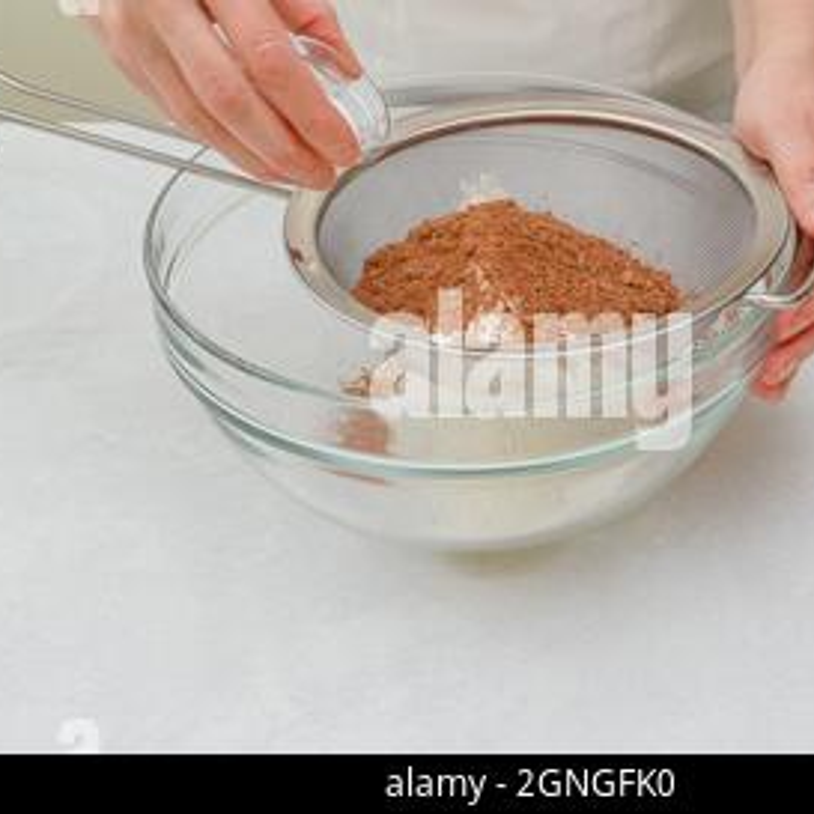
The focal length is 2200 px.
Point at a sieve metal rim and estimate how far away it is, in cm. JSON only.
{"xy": [559, 111], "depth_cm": 91.1}
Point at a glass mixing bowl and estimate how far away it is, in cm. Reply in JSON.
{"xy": [386, 454], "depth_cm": 76.0}
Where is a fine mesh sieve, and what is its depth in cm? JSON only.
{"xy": [526, 165], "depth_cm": 91.8}
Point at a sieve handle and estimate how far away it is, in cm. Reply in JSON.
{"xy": [73, 132], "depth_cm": 84.4}
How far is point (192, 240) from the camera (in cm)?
87.8
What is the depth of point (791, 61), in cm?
89.5
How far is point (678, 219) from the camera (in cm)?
89.9
